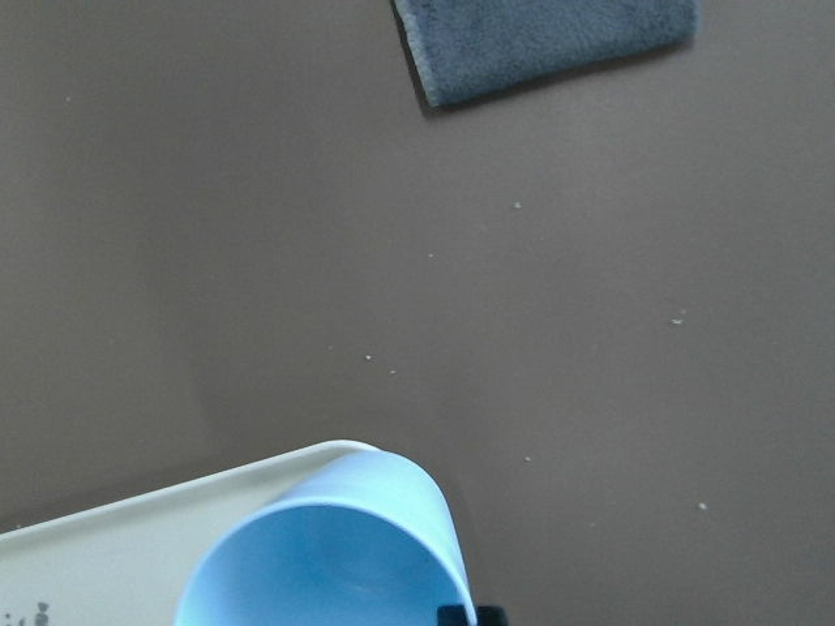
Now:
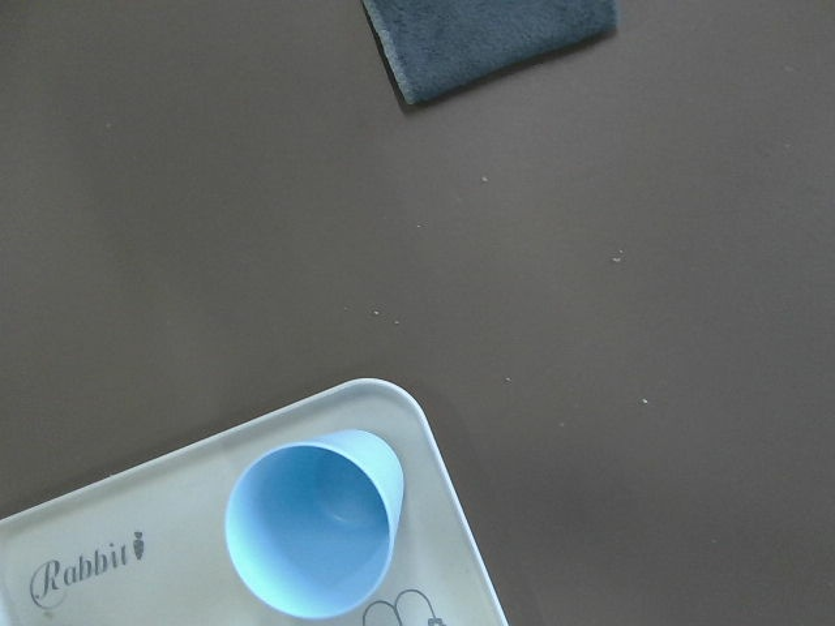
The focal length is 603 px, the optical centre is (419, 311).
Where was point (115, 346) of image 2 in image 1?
[43, 368]
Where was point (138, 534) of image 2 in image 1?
[44, 606]
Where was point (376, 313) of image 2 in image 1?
[367, 358]
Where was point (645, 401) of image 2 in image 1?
[702, 506]
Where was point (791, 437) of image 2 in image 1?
out of view
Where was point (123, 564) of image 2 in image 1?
out of view
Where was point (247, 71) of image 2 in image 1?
[241, 52]
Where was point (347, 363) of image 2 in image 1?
[325, 417]
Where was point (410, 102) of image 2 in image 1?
[433, 103]
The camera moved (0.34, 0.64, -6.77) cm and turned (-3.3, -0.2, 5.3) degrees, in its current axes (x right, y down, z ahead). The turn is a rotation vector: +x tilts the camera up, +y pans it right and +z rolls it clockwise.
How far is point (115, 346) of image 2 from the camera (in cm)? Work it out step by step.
Same point in image 1: (43, 368)
Lens distortion: small
Corrected for the turn = (43, 368) rotated by (3.3, 0.2, -5.3) degrees = (53, 367)
Disparity in x = 53 - 115 = -62 px
Pixels from centre = 53 - 419 = -366 px
Depth = (focal length · move right - pixels from centre · move ahead) / disparity = (603 · 0.34 - (-366) · (-6.77)) / (-62) = (205.02 - 2477.82) / (-62) = -2272.8 / (-62) = 36.7 cm
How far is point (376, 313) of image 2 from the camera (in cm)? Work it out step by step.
Same point in image 1: (367, 358)
Lens distortion: small
Corrected for the turn = (367, 358) rotated by (3.3, 0.2, -5.3) degrees = (372, 328)
Disparity in y = 328 - 313 = 15 px
Pixels from centre = 328 - 311 = 17 px
Depth = (focal length · move down - pixels from centre · move ahead) / disparity = (603 · 0.64 - 17 · (-6.77)) / 15 = (385.92 - (-115.09)) / 15 = 501.01 / 15 = 33.4 cm
